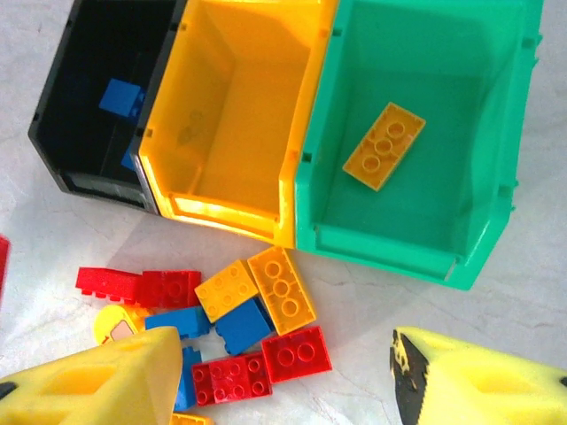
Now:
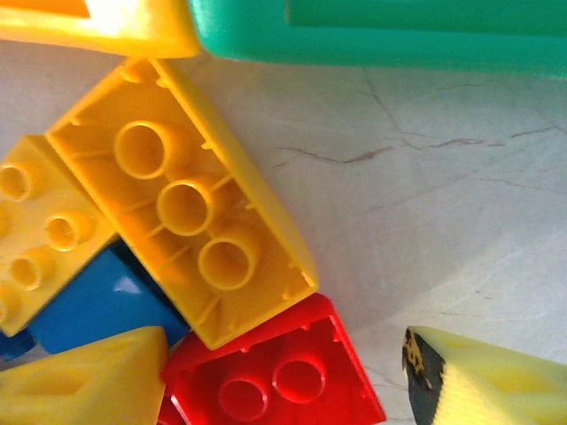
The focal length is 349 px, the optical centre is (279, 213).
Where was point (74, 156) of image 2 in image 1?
[253, 267]
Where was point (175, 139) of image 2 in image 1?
[282, 268]
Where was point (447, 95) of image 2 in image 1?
[367, 268]
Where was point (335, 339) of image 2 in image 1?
[319, 337]
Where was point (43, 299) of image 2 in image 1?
[228, 311]
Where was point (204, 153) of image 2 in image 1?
[290, 273]
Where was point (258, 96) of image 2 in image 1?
[309, 258]
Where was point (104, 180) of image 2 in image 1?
[259, 276]
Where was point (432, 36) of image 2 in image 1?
[345, 257]
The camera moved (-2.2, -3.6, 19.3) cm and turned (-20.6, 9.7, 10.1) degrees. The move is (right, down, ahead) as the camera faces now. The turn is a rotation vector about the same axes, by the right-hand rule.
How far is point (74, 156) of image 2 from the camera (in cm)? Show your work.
Match in image 1: (253, 267)
Lens distortion: small
Without the rotation = (253, 267) rotated by (20.6, -9.7, -10.1) degrees = (190, 150)
Shift in x = 190 - 74 = 116 px
Pixels from centre = 190 - 279 = -89 px
Depth = (focal length * move right - pixels from centre * move ahead) / shift = (349 * (-2.2) - (-89) * 19.3) / 116 = (-767.8 - (-1717.7)) / 116 = 949.9 / 116 = 8.2 cm
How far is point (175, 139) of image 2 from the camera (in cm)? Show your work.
Match in image 1: (282, 268)
Lens distortion: small
Without the rotation = (282, 268) rotated by (20.6, -9.7, -10.1) degrees = (220, 145)
Shift in x = 220 - 175 = 45 px
Pixels from centre = 220 - 279 = -59 px
Depth = (focal length * move right - pixels from centre * move ahead) / shift = (349 * (-2.2) - (-59) * 19.3) / 45 = (-767.8 - (-1138.7)) / 45 = 370.9 / 45 = 8.2 cm
